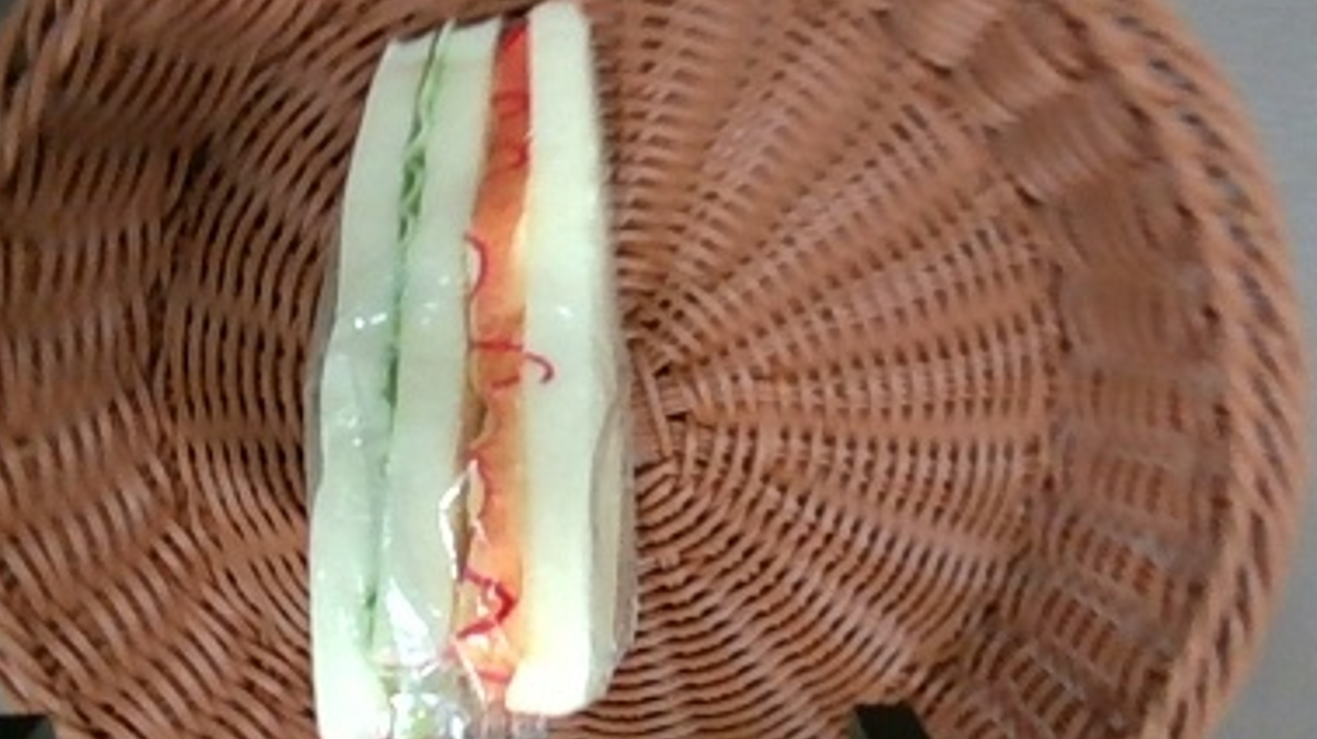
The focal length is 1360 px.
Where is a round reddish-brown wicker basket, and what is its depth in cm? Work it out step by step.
Location: (966, 263)
Edges: (17, 698), (1190, 39)
Apparent size = √((1190 - 17)² + (698 - 39)²) = 1345 px
Real size ≈ 28.9 cm
Distance from the camera = focal length × real size / apparent size = 1360 × 28.9 / 1345 = 29.2 cm
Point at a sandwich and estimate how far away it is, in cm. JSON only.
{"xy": [472, 406], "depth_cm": 23.7}
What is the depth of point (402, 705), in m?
0.217
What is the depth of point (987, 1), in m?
0.271
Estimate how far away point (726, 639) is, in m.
0.335
